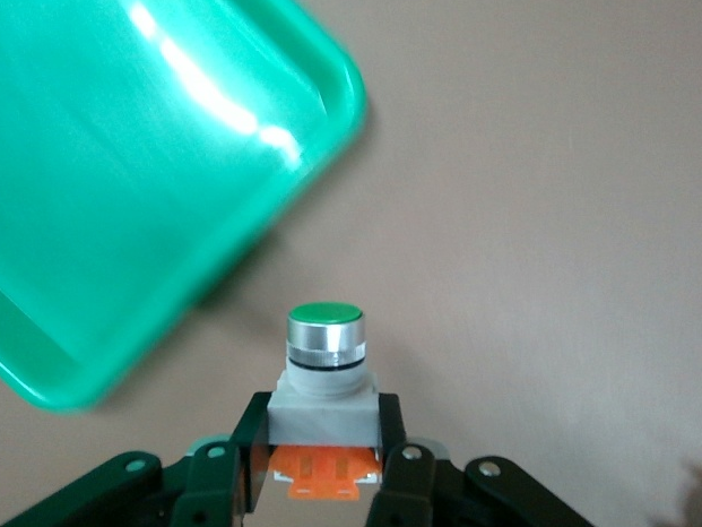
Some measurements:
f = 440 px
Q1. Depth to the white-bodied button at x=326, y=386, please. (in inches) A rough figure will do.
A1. 5

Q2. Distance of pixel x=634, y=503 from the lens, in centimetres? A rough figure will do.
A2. 26

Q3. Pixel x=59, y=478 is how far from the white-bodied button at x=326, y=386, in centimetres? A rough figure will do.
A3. 23

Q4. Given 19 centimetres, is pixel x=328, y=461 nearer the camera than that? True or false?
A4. true

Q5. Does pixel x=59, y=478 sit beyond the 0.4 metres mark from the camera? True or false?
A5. false

